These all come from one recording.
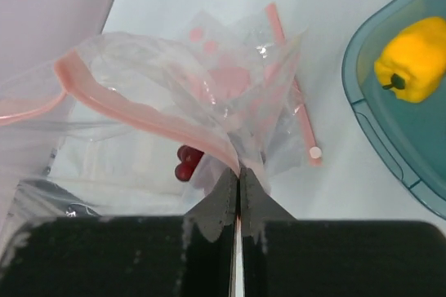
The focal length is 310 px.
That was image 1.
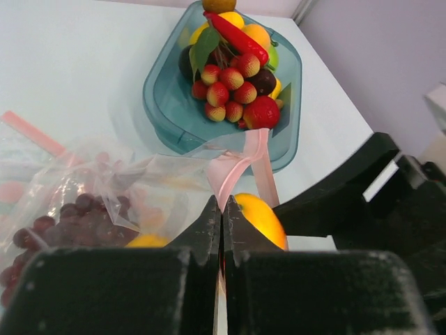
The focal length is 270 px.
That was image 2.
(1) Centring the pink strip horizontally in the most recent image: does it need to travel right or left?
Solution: Right.
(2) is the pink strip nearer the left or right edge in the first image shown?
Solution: Right.
